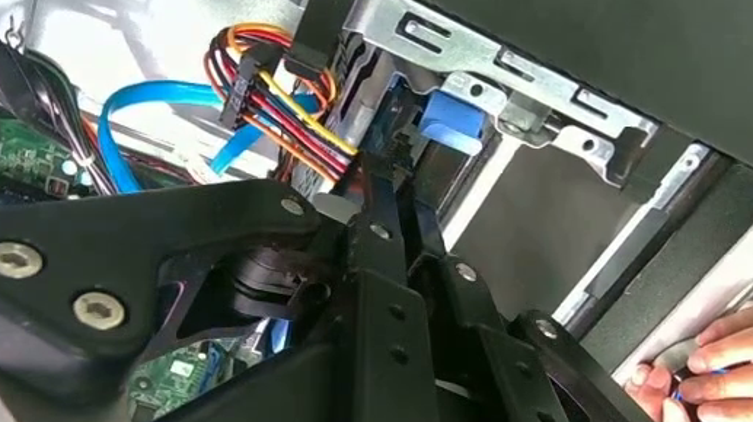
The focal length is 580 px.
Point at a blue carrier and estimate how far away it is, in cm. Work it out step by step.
Pixel: (452, 122)
Opposite edges: (424, 110), (481, 134)
Size in pixels = √((481 - 424)² + (134 - 110)²) = 62 px
Physical size ≈ 1.6 cm
Depth = focal length × physical size / size in pixels = 580 × 1.6 / 62 = 15.0 cm
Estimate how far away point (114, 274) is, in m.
0.076
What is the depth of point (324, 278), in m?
0.112
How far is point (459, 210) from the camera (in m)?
0.168
